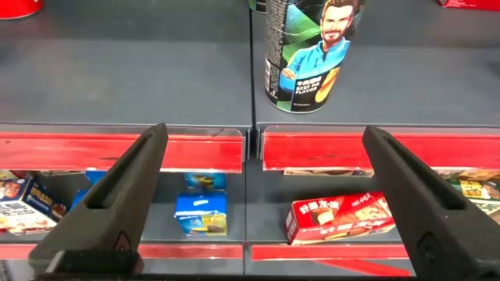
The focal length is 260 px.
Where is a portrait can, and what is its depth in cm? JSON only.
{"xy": [311, 24], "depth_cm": 18.2}
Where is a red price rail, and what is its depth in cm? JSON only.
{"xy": [305, 147], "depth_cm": 24.5}
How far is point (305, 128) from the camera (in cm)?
24.3
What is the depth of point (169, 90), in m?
0.270
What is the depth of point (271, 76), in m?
0.233
